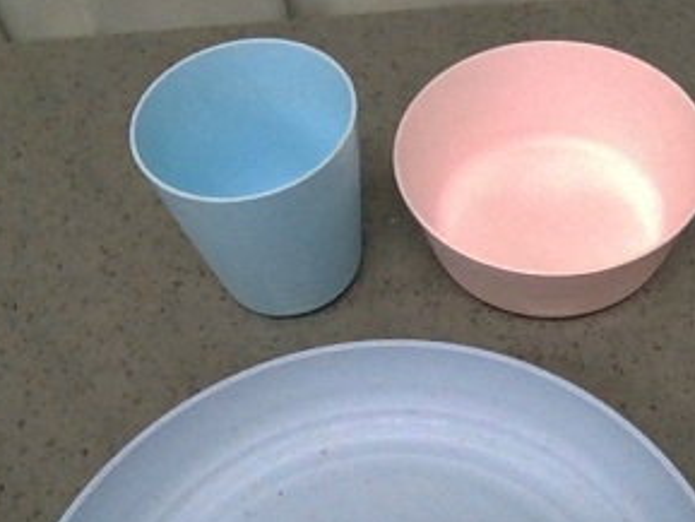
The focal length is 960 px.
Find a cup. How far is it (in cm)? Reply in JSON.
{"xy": [246, 123], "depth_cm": 35.5}
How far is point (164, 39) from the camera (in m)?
0.466
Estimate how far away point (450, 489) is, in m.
0.320
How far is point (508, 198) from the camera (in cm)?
39.6
